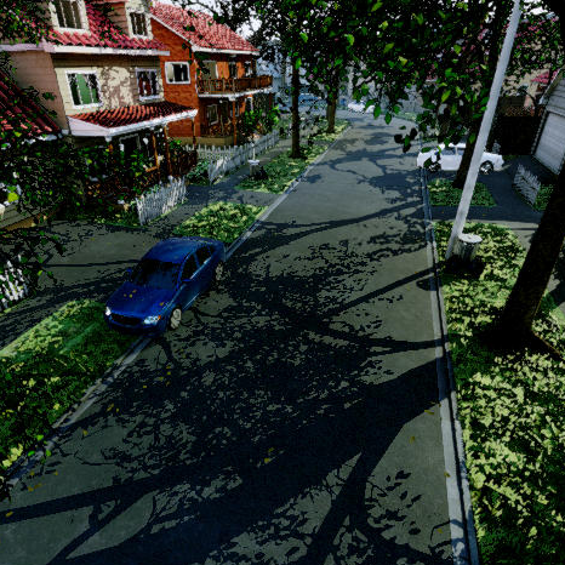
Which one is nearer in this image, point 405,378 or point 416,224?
point 405,378

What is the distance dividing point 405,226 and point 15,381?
14561mm

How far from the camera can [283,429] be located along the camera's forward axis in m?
6.96

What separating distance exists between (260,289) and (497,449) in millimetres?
7044

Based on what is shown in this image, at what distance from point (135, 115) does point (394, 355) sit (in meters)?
16.2

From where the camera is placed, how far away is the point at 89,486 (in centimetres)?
575

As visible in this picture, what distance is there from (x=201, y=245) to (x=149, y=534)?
746 centimetres

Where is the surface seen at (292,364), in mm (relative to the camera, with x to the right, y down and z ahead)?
(196, 1850, 8601)

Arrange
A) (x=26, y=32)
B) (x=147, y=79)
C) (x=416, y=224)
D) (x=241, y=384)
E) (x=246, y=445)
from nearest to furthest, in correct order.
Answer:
(x=246, y=445) → (x=241, y=384) → (x=26, y=32) → (x=416, y=224) → (x=147, y=79)

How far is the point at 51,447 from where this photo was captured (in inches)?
251

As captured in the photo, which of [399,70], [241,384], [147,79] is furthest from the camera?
[147,79]

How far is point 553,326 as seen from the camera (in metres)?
10.1

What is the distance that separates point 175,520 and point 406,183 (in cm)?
2112

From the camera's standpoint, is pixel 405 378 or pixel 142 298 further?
pixel 142 298

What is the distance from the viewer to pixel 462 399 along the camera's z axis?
7869 millimetres

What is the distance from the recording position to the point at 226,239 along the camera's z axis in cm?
1511

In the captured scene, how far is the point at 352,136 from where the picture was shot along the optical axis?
124 ft

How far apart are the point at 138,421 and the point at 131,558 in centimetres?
249

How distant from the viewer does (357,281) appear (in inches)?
479

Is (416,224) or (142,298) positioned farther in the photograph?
(416,224)

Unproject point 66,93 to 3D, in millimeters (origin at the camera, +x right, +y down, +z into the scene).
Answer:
(-8869, -7631, 15679)

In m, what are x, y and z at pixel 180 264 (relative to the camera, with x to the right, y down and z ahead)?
(-2.91, -0.47, 10.73)

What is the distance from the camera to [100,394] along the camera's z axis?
24.9 feet
